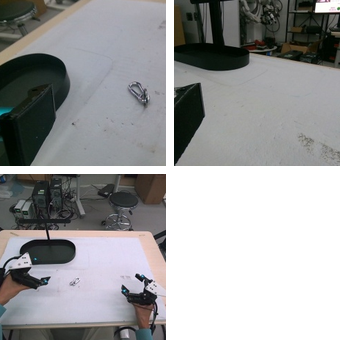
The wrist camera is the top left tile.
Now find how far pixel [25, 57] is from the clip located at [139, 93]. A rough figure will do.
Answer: A string stretched from the clip located at [139, 93] to pixel [25, 57] would measure 24 centimeters.
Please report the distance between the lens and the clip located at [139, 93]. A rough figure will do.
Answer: The camera sees the clip located at [139, 93] at a depth of 26 centimeters.
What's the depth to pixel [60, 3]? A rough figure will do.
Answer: The range from the camera to pixel [60, 3] is 247 centimeters.
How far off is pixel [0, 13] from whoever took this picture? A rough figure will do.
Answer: In camera coordinates, pixel [0, 13] has a depth of 114 centimeters.
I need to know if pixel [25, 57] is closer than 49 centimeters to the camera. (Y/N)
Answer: Y.
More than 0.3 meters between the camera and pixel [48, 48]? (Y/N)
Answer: Y.
